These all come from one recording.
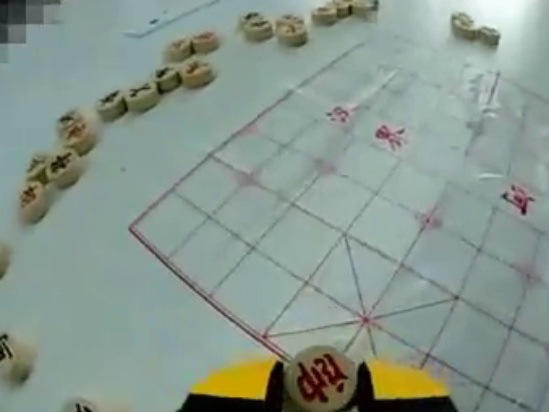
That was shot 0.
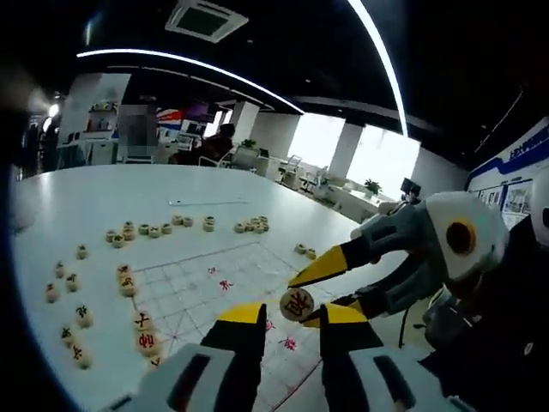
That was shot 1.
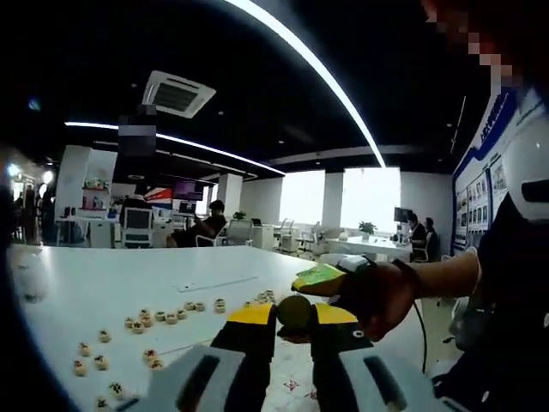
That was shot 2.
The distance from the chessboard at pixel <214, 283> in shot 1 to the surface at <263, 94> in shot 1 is 586 cm.
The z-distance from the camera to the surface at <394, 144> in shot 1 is 367 cm.
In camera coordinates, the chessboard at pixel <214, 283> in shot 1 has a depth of 24 cm.
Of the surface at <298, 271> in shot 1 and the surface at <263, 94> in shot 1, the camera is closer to the surface at <298, 271> in shot 1.
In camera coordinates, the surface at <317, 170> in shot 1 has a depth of 489 cm.
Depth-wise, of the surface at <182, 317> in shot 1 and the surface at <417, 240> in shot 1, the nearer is the surface at <417, 240> in shot 1.
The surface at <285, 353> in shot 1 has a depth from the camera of 17 cm.
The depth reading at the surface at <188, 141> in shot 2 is 326 cm.
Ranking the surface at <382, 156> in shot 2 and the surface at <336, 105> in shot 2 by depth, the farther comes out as the surface at <382, 156> in shot 2.
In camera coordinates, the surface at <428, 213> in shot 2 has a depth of 339 cm.
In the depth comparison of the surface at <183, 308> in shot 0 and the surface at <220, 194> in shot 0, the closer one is the surface at <183, 308> in shot 0.
